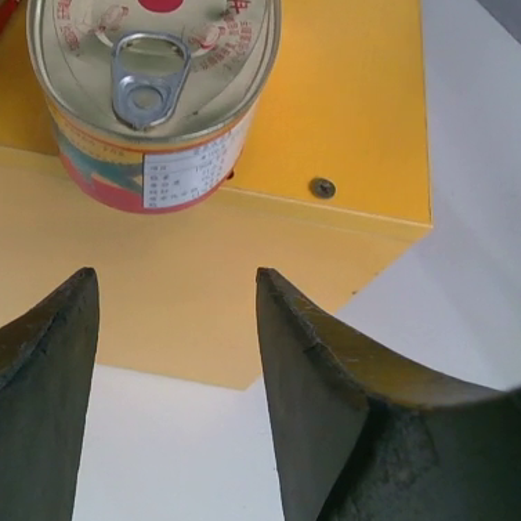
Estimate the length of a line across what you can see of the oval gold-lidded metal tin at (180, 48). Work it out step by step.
Actual size ≈ 6.5 cm
Edge pixels: (31, 48), (277, 48)
Apparent size = 277 − 31 = 246 px
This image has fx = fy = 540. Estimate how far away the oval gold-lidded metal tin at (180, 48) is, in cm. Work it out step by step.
Distance = focal length × actual size ÷ apparent size = 540 × 6.5 ÷ 246 = 14.3 cm
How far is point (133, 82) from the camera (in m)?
0.139
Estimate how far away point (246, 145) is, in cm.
18.0
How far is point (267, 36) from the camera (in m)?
0.148
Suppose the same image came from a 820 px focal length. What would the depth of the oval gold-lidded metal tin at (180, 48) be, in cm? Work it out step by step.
Distance = focal length × actual size ÷ apparent size = 820 × 6.5 ÷ 246 = 21.7 cm
